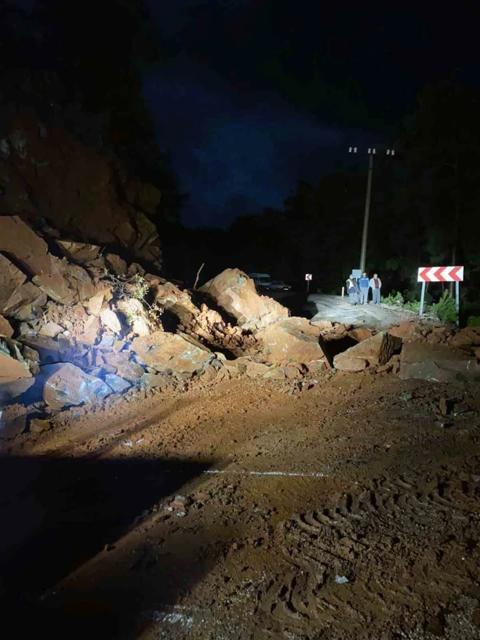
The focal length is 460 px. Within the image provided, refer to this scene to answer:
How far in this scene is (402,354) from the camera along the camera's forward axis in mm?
9938

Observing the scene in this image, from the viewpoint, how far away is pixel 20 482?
20.6 feet

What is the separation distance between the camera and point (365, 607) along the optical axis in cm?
335

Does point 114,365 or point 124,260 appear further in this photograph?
point 124,260

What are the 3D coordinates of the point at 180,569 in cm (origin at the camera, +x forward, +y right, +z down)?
(402, -52, 220)

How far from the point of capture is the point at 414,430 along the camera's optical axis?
6.86 m

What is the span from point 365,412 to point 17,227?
976 cm

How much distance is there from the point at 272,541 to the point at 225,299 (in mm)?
10813

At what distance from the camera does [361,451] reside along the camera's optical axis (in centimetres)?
627

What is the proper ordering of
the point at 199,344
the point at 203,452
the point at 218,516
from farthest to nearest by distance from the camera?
the point at 199,344
the point at 203,452
the point at 218,516

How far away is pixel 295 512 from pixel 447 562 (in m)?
1.54

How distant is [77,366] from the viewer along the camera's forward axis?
31.8ft

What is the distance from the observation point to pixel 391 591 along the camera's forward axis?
3482 mm

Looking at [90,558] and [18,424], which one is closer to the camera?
[90,558]

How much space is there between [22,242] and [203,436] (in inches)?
308

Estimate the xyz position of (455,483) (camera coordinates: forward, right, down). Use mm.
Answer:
(5066, 2387, 1815)

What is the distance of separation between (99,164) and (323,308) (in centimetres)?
1012

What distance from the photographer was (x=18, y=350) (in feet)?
30.4

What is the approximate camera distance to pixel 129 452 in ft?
22.6

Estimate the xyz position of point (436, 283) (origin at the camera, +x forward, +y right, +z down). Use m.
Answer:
(33.31, 14.35, -2.68)

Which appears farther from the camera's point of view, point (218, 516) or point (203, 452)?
point (203, 452)

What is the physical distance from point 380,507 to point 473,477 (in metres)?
1.28

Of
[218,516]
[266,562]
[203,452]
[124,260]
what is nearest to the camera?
[266,562]
